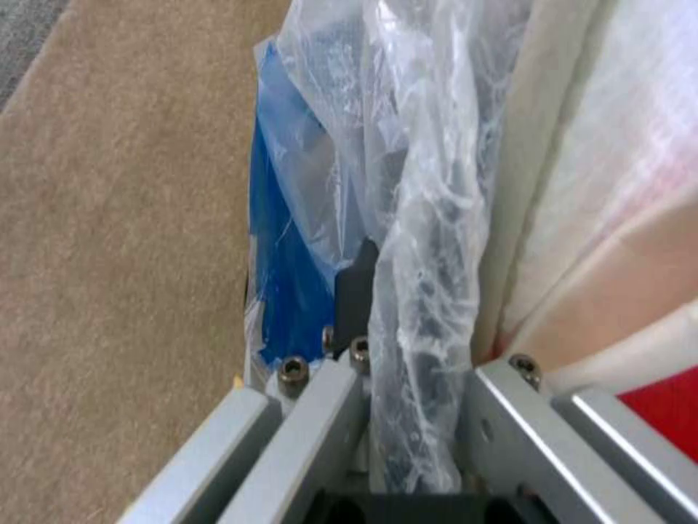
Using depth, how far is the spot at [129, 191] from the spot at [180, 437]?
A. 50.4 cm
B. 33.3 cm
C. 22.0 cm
C
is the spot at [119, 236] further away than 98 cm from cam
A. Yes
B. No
B
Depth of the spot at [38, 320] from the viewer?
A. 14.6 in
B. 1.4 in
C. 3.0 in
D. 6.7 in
A
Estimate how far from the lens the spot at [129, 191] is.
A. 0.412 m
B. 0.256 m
A
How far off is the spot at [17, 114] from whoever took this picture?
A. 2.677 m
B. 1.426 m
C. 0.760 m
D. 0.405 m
D
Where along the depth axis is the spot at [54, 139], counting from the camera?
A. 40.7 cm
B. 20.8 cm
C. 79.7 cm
A
